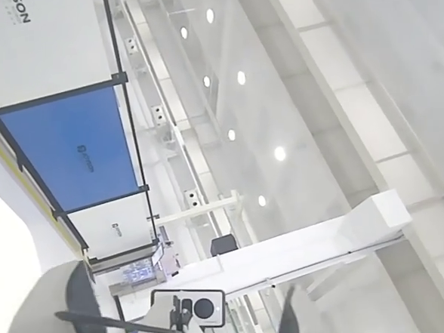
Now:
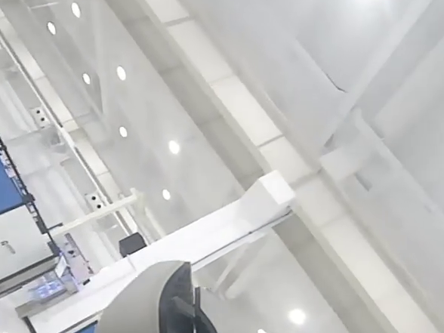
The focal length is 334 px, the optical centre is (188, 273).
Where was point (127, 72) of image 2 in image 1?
[247, 77]
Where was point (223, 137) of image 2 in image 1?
[345, 150]
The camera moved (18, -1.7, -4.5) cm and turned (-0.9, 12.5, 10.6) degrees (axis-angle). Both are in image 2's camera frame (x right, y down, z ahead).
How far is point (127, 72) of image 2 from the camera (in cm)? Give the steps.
In image 1: (247, 77)
Lens distortion: small
With the camera's turn undone = (247, 77) rotated by (0.9, -12.5, -10.6) degrees = (136, 70)
Parallax in x = 136 - 127 = 9 px, too small to triangulate
Depth ~ 437.0 cm
